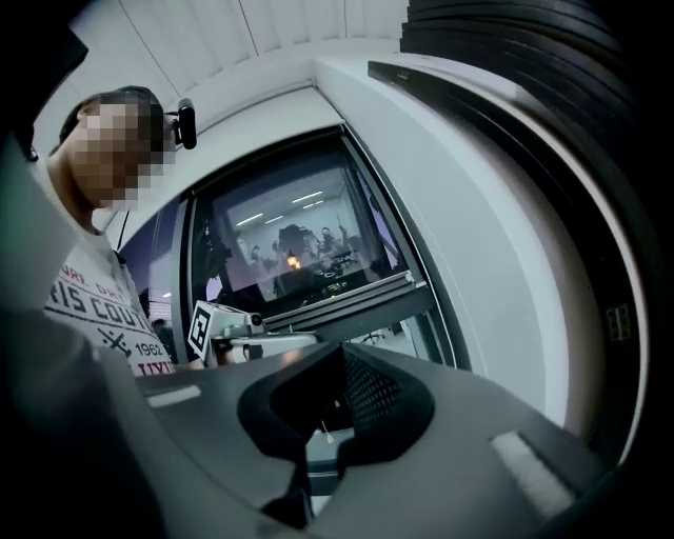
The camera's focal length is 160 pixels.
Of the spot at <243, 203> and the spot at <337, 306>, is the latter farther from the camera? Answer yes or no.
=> No.
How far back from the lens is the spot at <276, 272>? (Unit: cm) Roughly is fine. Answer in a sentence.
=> That's 51 centimetres.
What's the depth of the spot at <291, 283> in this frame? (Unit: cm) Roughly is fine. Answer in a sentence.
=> I'd say 50 centimetres.
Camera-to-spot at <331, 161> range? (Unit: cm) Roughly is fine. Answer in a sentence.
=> The camera is 62 centimetres from the spot at <331, 161>.
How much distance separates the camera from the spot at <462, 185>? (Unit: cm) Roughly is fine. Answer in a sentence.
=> The depth is 23 centimetres.
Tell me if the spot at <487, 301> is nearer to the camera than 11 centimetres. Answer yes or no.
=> No.
